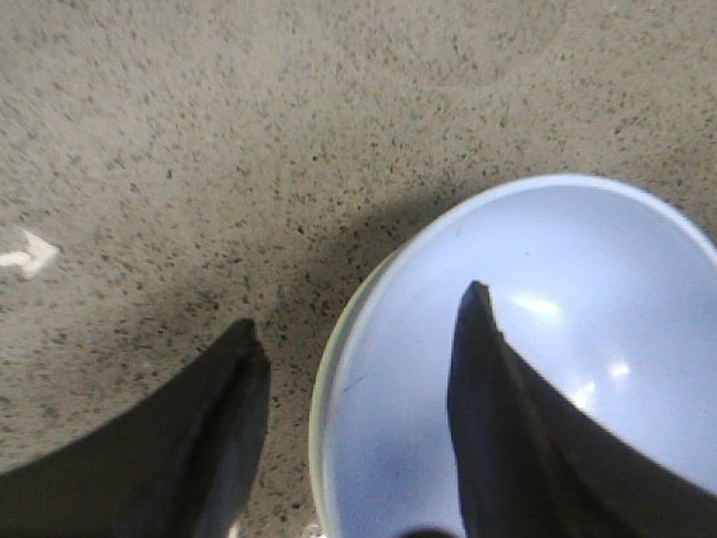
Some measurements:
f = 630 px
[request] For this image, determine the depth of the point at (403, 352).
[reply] 19.7 cm.
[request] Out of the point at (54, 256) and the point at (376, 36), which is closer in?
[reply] The nearer one is the point at (54, 256).
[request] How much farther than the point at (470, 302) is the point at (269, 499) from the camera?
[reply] Roughly 7.7 cm farther from the camera.
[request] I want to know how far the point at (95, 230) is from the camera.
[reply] 22.6 cm, roughly.
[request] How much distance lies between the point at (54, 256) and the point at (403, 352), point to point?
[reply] About 12.5 cm, straight-line.
